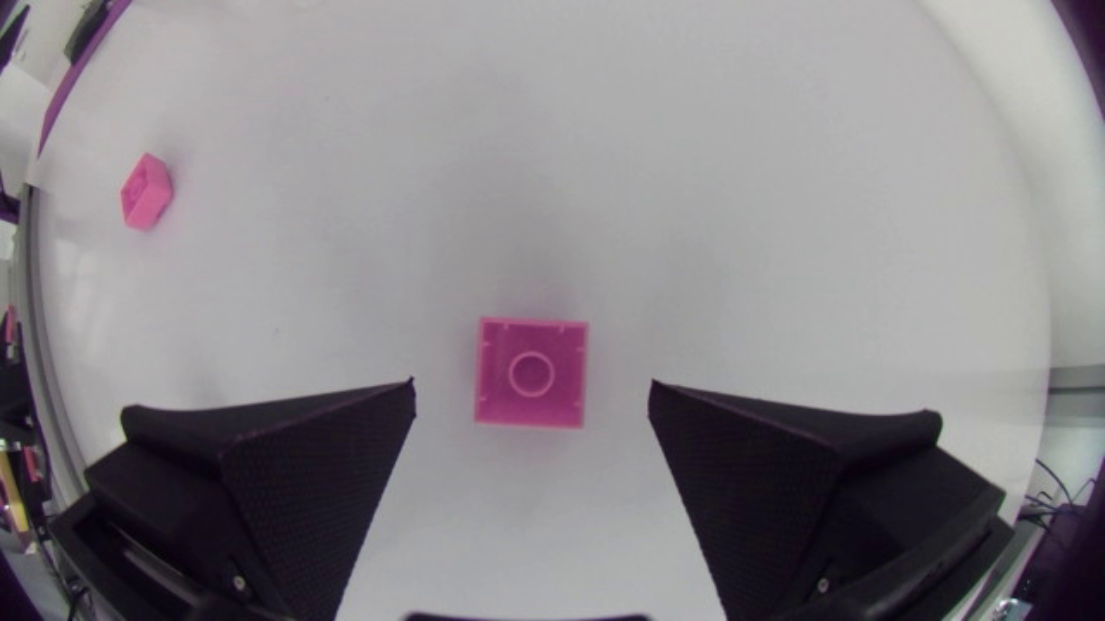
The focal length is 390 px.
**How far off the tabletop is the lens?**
13.5 centimeters.

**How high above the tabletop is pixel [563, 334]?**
2.1 centimeters.

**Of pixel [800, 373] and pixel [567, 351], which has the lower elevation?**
Pixel [800, 373].

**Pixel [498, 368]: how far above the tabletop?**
1.9 centimeters.

